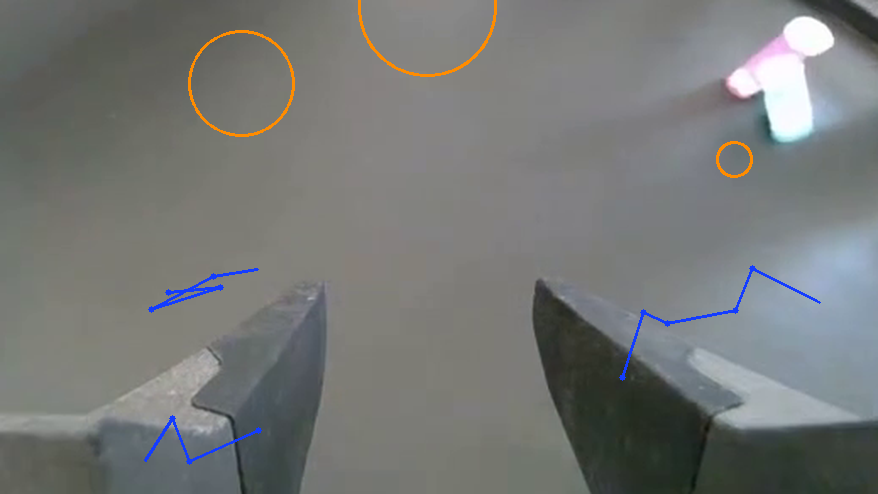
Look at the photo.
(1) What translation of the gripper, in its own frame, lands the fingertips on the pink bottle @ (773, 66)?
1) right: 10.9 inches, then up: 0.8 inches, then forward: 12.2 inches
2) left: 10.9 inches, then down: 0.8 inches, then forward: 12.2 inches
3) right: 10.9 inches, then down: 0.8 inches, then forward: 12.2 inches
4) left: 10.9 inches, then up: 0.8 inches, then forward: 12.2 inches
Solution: 1
